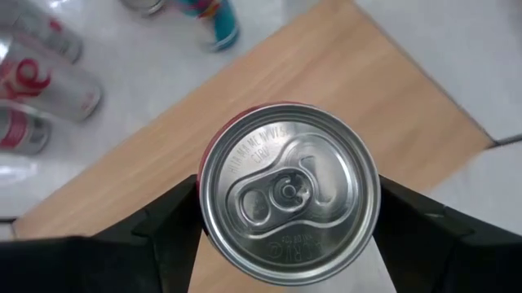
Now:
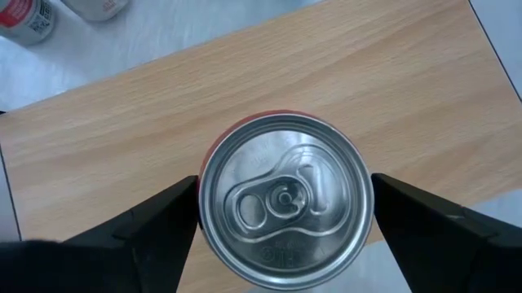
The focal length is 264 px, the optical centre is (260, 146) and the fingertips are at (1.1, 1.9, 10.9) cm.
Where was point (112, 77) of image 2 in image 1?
[101, 159]
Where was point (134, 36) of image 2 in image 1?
[111, 122]
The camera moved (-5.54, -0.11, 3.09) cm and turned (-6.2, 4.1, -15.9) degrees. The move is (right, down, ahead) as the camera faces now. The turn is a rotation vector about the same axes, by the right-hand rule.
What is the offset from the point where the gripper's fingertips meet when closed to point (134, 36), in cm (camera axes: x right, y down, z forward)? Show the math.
Match in image 1: (111, 122)
Lens distortion: small
Corrected for the turn = (111, 122) rotated by (6.2, -4.1, 15.9) degrees = (99, 46)
Shift in x = 99 - 134 = -35 px
Pixels from centre = 99 - 260 = -161 px
Depth = (focal length * move right - pixels from centre * move ahead) / shift = (264 * (-5.54) - (-161) * 3.09) / (-35) = (-1462.56 - (-497.49)) / (-35) = -965.07 / (-35) = 27.6 cm
Right of the camera ≈ -13.2 cm
Down from the camera ≈ -11.7 cm
From the fingertips = (right, down, depth) - fingertips = (-13.2, -11.7, 27.6) - (1.1, 1.9, 10.9) = (-14.3, -13.6, 16.7) cm
If I closed now, would that point be between the fingertips? no
